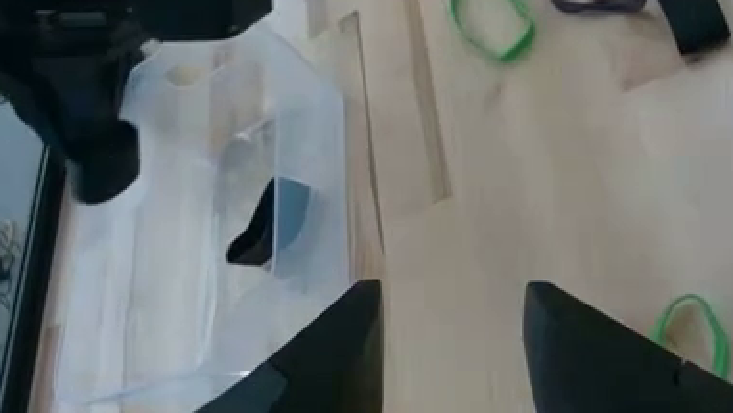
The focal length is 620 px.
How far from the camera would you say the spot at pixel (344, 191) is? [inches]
13.7 inches
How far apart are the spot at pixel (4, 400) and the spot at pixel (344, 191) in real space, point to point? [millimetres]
350 millimetres
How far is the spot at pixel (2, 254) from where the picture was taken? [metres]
2.869 metres
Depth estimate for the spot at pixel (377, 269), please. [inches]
12.3 inches
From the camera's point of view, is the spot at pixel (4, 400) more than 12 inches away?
Yes
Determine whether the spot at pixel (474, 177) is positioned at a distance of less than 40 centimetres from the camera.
Yes
